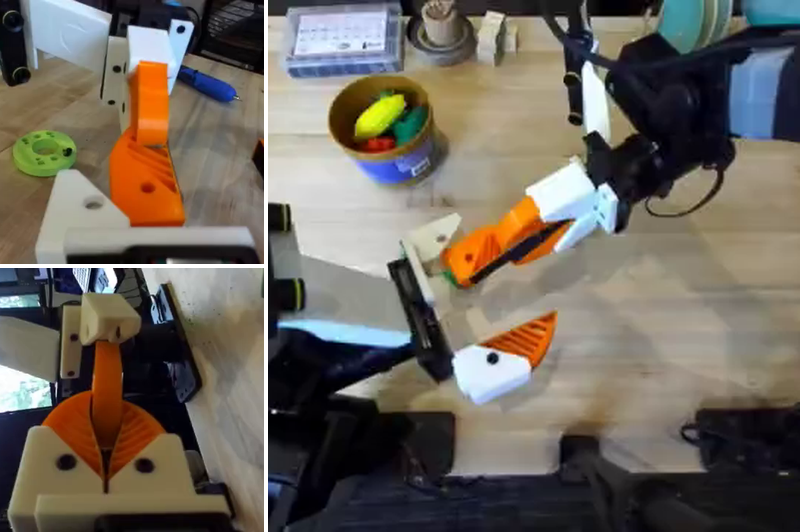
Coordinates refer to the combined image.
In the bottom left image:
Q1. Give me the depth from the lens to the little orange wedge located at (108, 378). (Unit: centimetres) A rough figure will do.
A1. That's 18 centimetres.

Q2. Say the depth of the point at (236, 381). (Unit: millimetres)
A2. It's about 334 millimetres away.

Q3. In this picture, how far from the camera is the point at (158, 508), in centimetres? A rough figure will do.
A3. I'd say 11 centimetres.

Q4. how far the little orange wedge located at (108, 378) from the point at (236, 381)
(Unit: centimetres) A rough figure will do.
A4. Approximately 21 centimetres.

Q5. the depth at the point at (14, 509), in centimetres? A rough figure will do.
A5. 12 centimetres or so.

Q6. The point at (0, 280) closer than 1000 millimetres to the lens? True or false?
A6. false

